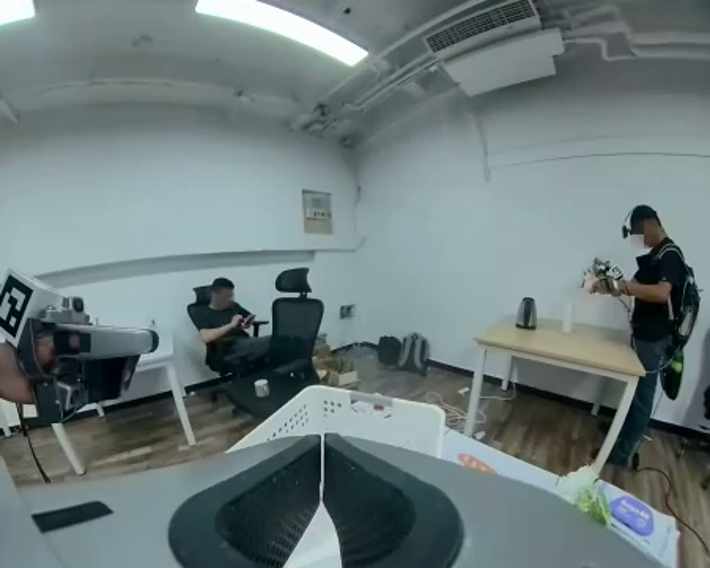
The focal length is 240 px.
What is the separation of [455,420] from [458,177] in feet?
7.643

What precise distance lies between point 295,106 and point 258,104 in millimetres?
407

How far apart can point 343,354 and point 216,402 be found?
1.773 m

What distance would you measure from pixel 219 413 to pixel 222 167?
2479 millimetres

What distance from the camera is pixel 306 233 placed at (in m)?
2.924

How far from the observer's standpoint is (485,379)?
2.269 meters

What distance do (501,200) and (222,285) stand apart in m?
2.701

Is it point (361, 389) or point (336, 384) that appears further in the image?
point (361, 389)

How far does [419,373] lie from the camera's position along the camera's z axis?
100.41 inches

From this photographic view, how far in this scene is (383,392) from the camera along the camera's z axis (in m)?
2.168

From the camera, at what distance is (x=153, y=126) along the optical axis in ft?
5.596

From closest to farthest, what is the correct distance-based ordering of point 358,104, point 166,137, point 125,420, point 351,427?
point 351,427 → point 125,420 → point 166,137 → point 358,104

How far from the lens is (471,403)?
57.67 inches

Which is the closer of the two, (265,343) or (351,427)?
(351,427)

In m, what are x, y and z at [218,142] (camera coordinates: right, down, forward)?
(-1.401, -1.577, 2.171)

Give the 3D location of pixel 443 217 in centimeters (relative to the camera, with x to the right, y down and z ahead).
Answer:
(96.3, -73.0, 258.2)

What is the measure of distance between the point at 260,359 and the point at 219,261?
1207 mm

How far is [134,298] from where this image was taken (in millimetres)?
1697

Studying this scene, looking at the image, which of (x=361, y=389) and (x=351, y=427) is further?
(x=361, y=389)

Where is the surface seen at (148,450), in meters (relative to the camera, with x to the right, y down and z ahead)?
(-1.516, 1.207, 1.105)

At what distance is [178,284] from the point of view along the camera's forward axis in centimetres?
198.8

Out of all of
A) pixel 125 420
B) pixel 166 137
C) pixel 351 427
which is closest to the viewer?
pixel 351 427

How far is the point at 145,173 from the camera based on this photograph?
170.5 centimetres
